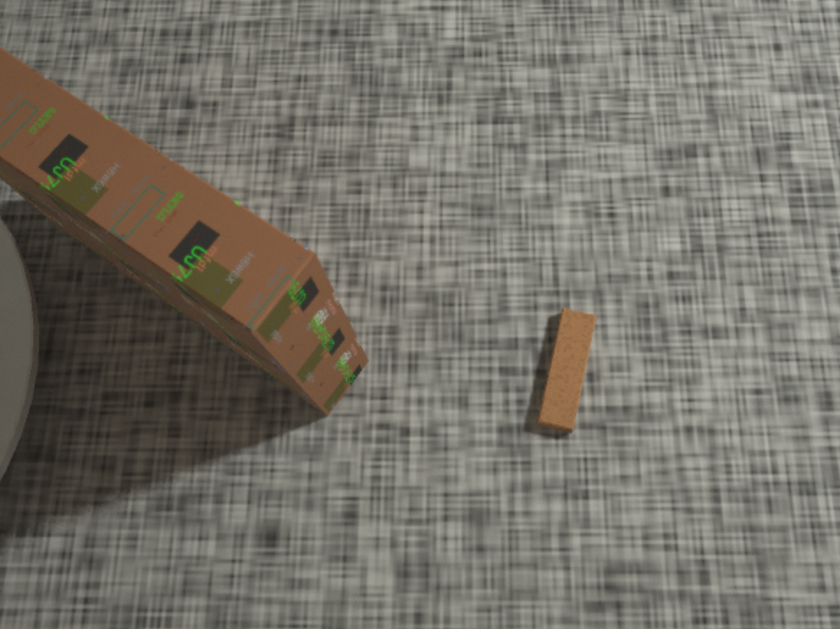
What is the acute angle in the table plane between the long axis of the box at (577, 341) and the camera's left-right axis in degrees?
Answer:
75 deg.
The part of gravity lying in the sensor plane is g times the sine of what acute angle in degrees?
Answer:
19 deg.
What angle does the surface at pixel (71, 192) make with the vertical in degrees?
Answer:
90 deg.
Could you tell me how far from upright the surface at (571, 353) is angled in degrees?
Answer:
90 deg.
